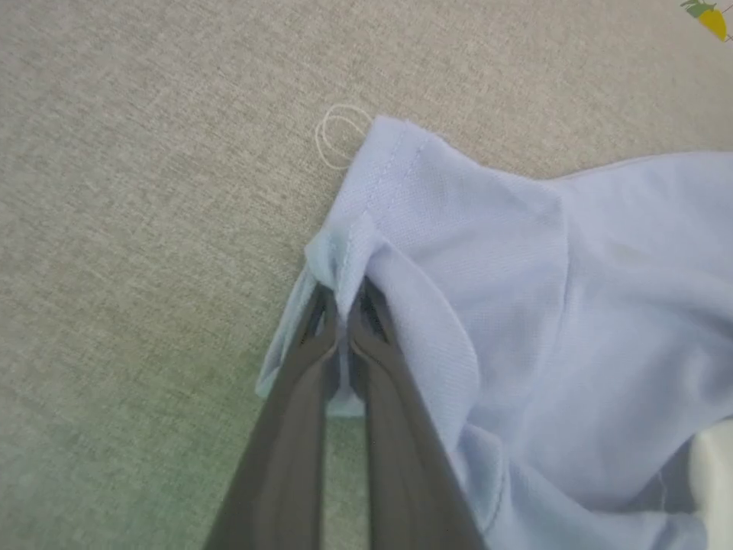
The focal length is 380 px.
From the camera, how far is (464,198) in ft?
0.422

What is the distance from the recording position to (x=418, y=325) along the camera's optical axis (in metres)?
0.096

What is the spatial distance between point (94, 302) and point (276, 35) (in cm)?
10.9

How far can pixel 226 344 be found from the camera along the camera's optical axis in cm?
10.4

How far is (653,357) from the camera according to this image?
14.3 centimetres

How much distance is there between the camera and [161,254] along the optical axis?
10.2cm

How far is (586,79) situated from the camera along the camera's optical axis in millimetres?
179

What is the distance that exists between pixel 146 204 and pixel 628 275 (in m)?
0.164

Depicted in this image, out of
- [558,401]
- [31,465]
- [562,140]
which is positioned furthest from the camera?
[562,140]

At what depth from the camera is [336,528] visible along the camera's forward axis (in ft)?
0.354

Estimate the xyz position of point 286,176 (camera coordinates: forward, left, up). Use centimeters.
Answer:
(11.8, 2.6, 3.2)

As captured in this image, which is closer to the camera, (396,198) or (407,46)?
(396,198)

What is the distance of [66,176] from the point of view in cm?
9.7

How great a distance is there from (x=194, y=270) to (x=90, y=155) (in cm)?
4.6

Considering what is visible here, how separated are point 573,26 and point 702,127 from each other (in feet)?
0.300

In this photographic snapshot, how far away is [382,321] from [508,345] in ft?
0.177

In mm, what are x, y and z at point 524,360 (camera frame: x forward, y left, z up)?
(119, -48, -26)

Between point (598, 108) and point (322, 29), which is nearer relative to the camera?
point (322, 29)

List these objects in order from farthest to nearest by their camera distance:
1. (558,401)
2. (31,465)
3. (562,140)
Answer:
(562,140)
(558,401)
(31,465)

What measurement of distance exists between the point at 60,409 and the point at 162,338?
31 mm

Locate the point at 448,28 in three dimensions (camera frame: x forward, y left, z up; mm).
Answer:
(156, -35, 105)

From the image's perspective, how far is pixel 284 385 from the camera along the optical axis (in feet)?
0.226

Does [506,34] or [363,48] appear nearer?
[363,48]
